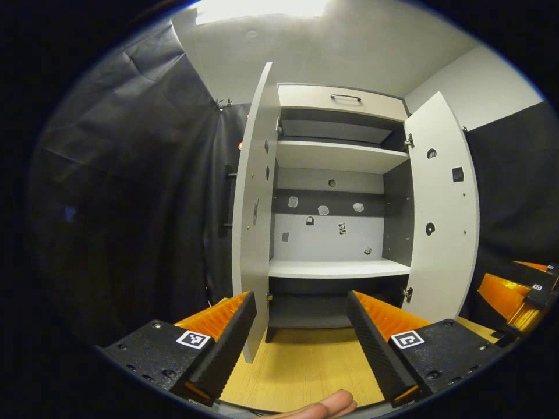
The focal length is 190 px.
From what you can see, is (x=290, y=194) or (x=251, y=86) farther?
(x=251, y=86)

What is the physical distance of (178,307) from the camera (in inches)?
25.57

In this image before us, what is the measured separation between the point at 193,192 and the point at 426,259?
0.984 metres

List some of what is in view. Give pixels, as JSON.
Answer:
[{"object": "light wood-grain floor", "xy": [302, 366]}, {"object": "plain pale wall", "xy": [471, 87]}]

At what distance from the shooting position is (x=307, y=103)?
1.725 ft

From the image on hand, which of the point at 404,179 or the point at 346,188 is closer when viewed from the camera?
the point at 404,179

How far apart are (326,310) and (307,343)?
0.589 ft

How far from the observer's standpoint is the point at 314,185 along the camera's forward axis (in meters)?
0.769

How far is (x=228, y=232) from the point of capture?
37.40 inches

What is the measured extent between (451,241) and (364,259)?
1.450 feet

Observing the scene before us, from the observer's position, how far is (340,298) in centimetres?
70.1

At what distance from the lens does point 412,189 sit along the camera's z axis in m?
0.488

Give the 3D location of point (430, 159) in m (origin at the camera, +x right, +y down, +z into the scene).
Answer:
(0.409, -0.162, 0.373)

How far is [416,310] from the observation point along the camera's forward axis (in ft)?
1.205

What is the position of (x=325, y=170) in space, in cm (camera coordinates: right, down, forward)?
(19.6, -19.3, 76.6)

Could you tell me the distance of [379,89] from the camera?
1499 mm

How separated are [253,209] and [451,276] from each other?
48.5cm

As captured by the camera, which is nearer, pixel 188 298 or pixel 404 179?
pixel 404 179
